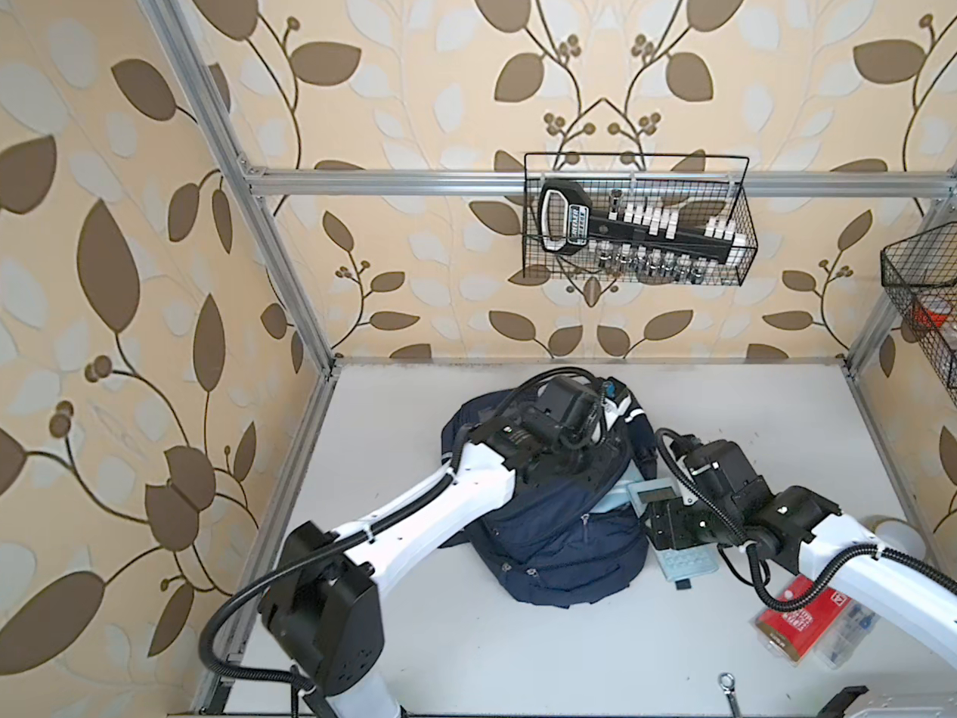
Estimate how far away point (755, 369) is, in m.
1.225
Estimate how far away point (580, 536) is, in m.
0.818
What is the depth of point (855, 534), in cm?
53.9
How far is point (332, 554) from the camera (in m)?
0.449
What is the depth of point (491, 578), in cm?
88.2
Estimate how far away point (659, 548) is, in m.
0.746
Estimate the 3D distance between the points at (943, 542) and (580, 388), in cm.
80.2
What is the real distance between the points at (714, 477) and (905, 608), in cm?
22.0
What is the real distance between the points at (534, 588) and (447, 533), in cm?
34.5
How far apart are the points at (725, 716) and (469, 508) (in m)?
0.529
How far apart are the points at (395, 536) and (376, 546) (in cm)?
1.7
